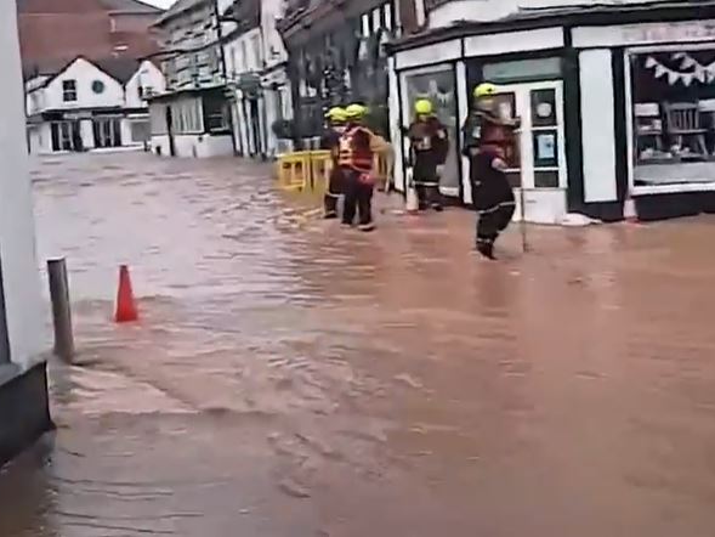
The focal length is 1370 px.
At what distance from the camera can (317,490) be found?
271 inches

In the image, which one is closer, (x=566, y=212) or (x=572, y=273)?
(x=572, y=273)

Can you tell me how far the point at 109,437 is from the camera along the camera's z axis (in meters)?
8.19

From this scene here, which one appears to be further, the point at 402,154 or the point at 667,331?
the point at 402,154

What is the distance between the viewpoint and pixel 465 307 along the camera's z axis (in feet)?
40.5

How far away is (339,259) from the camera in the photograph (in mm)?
17077

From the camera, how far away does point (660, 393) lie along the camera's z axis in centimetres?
860

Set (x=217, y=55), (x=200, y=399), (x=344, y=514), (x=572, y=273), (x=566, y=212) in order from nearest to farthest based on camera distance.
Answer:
(x=344, y=514) < (x=200, y=399) < (x=572, y=273) < (x=566, y=212) < (x=217, y=55)

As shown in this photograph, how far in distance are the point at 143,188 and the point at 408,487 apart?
101 ft

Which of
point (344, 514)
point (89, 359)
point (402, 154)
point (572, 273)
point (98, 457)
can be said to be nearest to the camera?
point (344, 514)

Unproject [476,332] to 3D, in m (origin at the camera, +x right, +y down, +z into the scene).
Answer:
(0.96, 0.51, 11.11)

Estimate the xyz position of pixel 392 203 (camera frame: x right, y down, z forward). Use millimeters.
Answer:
(649, -1198, 25361)

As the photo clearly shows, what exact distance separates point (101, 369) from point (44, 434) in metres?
2.15

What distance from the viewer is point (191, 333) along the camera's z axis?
11920 millimetres

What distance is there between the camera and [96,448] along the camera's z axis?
794 centimetres

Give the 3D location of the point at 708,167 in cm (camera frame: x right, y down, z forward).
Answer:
(508, -147, 2001)

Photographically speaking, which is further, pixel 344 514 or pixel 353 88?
pixel 353 88

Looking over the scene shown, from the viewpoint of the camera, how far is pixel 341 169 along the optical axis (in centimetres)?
2109

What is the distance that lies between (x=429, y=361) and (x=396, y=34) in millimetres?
18499

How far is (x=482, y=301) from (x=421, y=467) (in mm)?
5562

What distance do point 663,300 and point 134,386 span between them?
5.03m

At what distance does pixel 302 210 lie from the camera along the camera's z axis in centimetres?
2536

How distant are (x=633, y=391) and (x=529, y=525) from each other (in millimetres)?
2725
